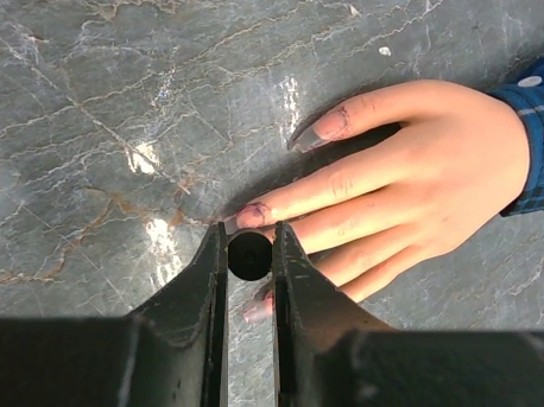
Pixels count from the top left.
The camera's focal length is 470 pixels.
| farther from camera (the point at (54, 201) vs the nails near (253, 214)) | the nails near (253, 214) |
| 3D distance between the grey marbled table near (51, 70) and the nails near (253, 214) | 9.3cm |
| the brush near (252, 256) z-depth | 16.2cm |
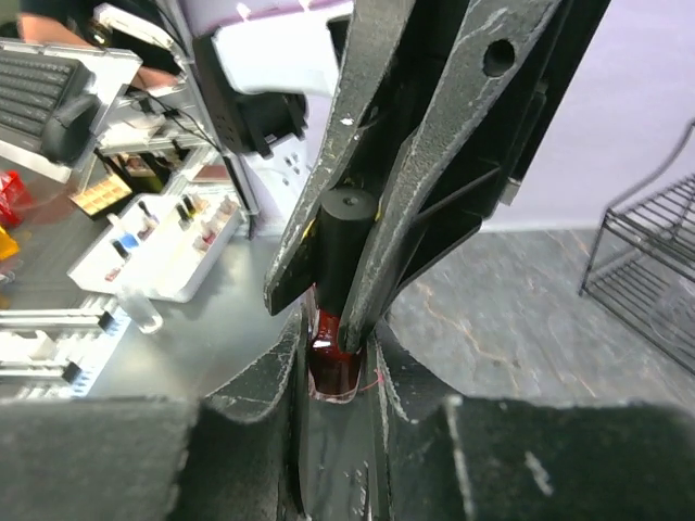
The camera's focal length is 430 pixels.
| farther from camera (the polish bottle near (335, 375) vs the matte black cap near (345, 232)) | the polish bottle |
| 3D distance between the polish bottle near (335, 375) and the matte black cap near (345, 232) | 4.6cm |
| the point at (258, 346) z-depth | 68.9cm |
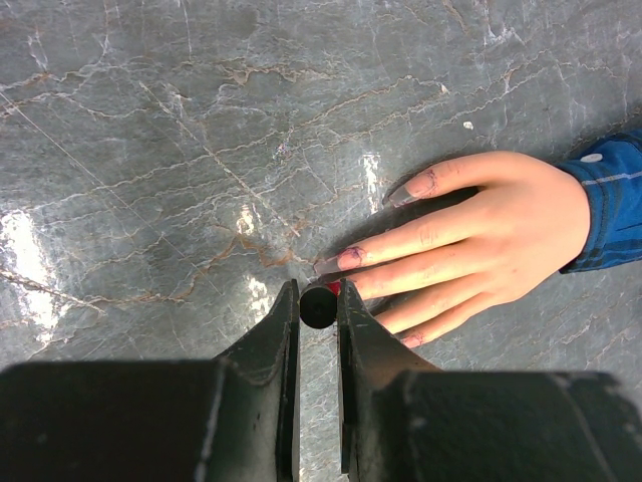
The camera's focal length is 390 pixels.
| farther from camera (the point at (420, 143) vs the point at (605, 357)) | the point at (605, 357) |
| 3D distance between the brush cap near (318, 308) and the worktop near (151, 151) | 9.1cm |
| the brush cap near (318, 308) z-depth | 15.4cm |
